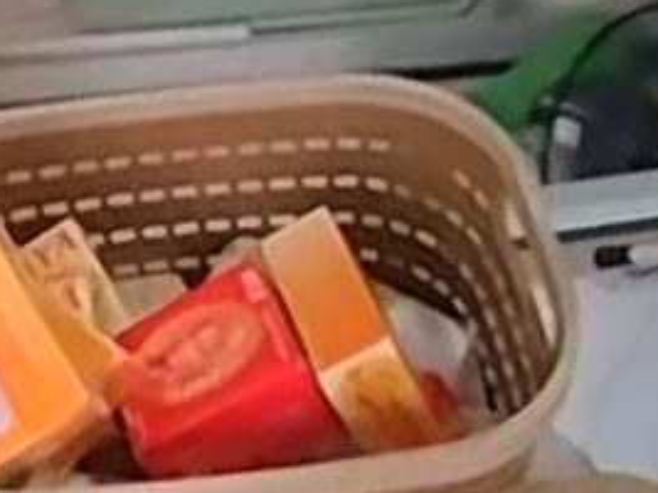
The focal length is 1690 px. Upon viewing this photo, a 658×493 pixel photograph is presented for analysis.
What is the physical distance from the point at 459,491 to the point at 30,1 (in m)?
1.643

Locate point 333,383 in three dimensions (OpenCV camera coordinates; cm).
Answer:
(0.1, 4.0, 49.4)

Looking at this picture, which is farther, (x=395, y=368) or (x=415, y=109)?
(x=415, y=109)

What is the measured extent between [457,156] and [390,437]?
0.362 feet

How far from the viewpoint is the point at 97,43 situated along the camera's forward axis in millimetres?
2095

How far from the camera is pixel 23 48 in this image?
2061 mm

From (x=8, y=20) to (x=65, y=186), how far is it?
1513 mm

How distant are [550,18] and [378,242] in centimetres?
150.6

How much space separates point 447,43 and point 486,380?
1556 millimetres

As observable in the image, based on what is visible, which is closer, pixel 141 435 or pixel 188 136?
pixel 141 435

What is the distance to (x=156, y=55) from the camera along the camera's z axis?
2.110 m

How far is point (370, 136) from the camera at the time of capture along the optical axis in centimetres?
58.3

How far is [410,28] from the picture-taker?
211.4 cm

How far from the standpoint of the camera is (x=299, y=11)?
6.937ft

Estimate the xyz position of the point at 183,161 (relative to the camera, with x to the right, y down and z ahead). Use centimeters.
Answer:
(-5.0, -2.9, 58.3)

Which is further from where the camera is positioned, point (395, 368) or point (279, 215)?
point (279, 215)

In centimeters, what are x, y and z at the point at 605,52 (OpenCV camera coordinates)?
(32.3, -22.7, 204.4)

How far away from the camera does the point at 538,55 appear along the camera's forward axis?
208.6cm

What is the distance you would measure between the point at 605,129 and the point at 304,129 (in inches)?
56.93

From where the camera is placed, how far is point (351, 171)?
0.595 metres

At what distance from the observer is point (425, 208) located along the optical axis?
0.596m
